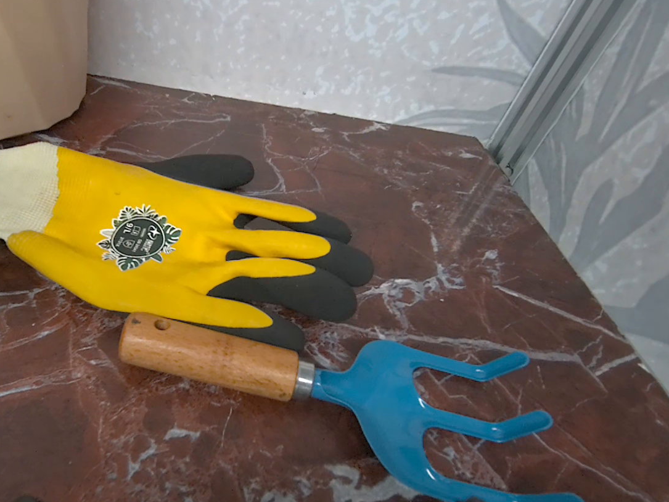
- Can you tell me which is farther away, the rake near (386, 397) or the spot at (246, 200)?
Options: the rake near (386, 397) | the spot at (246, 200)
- the spot at (246, 200)
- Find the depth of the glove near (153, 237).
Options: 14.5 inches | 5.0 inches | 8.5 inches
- 8.5 inches
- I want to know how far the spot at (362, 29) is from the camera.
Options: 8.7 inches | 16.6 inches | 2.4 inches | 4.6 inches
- 16.6 inches
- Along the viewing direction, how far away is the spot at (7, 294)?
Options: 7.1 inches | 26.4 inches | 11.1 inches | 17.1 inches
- 7.1 inches
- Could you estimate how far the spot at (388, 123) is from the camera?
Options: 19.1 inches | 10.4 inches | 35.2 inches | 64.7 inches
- 19.1 inches
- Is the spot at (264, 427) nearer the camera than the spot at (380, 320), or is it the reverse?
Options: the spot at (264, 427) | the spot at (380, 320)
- the spot at (264, 427)
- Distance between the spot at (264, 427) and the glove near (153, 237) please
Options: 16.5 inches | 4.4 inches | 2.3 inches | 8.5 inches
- 4.4 inches
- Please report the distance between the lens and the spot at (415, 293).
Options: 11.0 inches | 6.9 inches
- 11.0 inches
